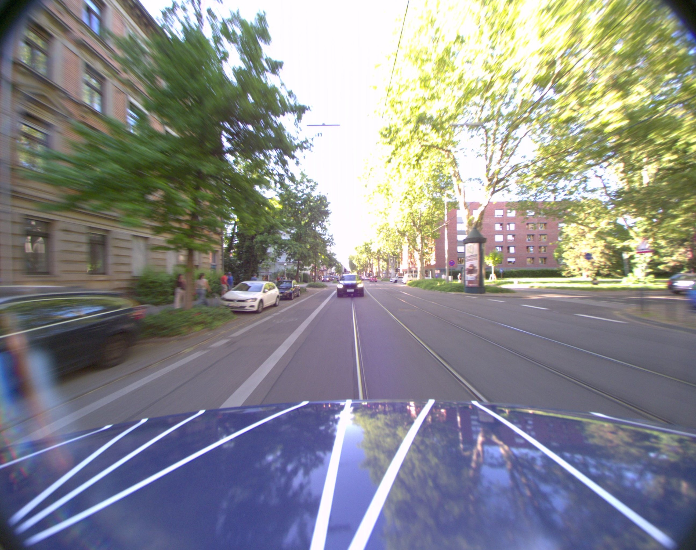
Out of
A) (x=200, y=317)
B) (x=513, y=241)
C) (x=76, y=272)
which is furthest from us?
(x=513, y=241)

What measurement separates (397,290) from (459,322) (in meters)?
17.4

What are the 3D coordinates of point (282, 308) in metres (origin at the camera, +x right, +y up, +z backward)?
(-3.86, -1.78, -14.08)

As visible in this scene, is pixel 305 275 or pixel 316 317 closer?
pixel 316 317

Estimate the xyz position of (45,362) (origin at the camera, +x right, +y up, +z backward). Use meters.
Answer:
(-4.32, -1.21, -3.47)

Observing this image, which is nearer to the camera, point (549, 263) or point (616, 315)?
point (616, 315)

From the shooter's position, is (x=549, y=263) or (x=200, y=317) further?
(x=549, y=263)

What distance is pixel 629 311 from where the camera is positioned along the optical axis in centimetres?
1032

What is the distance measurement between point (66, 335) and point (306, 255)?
1831 cm

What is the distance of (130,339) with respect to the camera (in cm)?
494

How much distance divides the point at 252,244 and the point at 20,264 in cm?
1461

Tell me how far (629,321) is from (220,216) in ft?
46.8

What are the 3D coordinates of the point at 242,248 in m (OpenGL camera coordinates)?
(-10.73, 2.99, -24.61)

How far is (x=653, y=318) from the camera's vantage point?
27.7ft

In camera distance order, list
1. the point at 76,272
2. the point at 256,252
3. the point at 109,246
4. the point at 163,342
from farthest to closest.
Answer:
the point at 256,252 > the point at 109,246 > the point at 76,272 > the point at 163,342

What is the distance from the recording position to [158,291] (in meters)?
11.9

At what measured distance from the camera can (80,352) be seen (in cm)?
398

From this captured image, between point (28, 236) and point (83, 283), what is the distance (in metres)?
2.24

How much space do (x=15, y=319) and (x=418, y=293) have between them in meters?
22.1

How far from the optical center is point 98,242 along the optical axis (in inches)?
445

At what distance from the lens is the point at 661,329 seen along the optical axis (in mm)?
7116

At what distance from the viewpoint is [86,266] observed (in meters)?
10.1

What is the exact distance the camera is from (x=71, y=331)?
3.89 m
